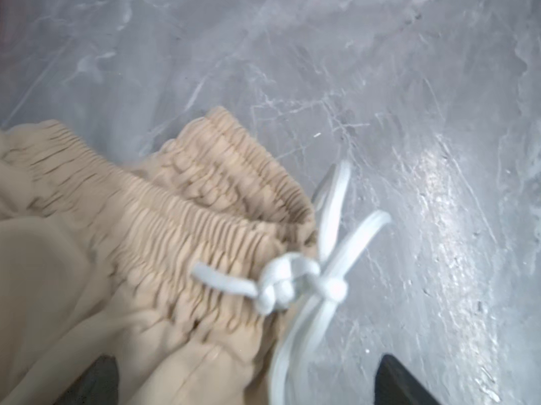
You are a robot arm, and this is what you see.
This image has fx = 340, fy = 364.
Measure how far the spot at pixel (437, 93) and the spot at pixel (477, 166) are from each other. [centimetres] roughly 4.2 centimetres
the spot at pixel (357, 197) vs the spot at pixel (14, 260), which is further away That would be the spot at pixel (357, 197).
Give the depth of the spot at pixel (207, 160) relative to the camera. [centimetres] I'd estimate 15.6 centimetres.
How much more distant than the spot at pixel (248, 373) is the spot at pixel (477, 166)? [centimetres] Around 6.3 centimetres deeper.
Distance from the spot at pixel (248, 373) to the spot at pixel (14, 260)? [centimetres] I'd say 10.6 centimetres.
